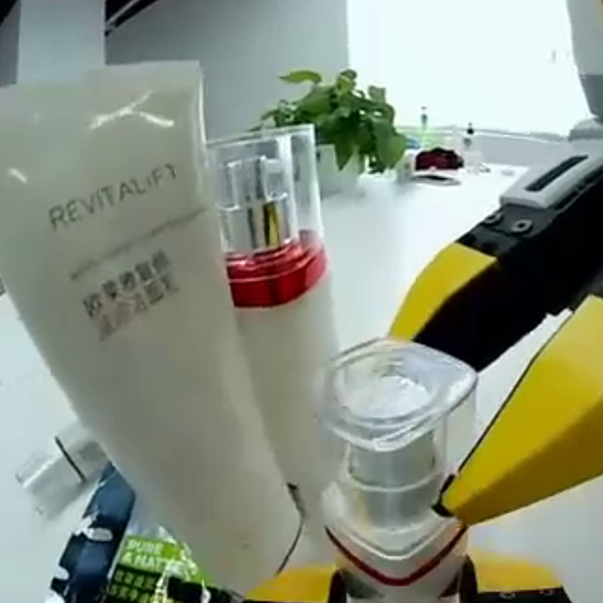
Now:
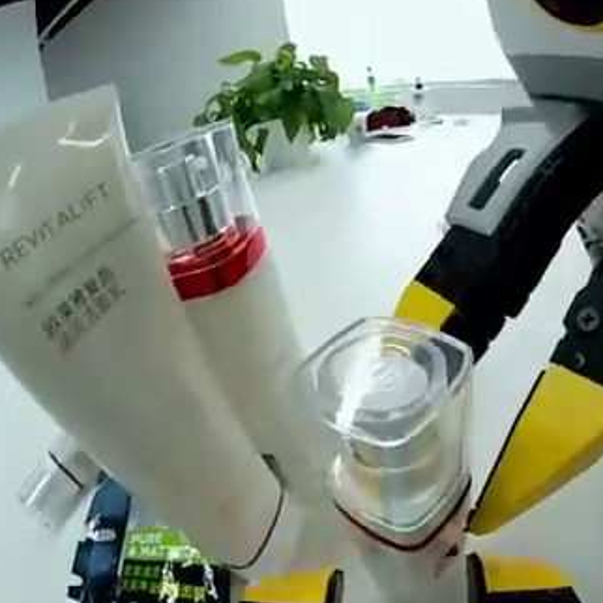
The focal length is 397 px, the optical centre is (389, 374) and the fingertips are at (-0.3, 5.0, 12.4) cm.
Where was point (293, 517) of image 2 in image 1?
[304, 549]
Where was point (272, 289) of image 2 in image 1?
[324, 316]
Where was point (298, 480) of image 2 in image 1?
[312, 511]
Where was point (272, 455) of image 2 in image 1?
[296, 486]
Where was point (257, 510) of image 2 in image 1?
[276, 538]
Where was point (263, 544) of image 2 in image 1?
[277, 572]
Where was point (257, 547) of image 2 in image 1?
[271, 575]
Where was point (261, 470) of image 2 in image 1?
[285, 501]
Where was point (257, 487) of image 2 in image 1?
[279, 517]
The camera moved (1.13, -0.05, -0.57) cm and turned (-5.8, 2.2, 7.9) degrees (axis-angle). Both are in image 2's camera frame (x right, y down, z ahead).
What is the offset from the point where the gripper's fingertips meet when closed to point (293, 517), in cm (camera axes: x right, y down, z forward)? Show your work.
Match in image 1: (304, 549)
Lens distortion: too large to triangulate
Depth by eye ≈ 17.3 cm
Right of the camera ≈ -4.5 cm
Down from the camera ≈ 6.7 cm
Offset = (right, down, depth) - fingertips = (-4.5, 6.7, 17.3) - (-0.3, 5.0, 12.4) = (-4.2, 1.7, 4.9) cm
Between the fingers? no
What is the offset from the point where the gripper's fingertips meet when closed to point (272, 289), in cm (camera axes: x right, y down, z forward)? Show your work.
Match in image 1: (324, 316)
Lens distortion: too large to triangulate
Depth by eye ≈ 13.1 cm
Right of the camera ≈ -4.0 cm
Down from the camera ≈ -3.0 cm
Offset = (right, down, depth) - fingertips = (-4.0, -3.0, 13.1) - (-0.3, 5.0, 12.4) = (-3.7, -8.0, 0.7) cm
Between the fingers? no
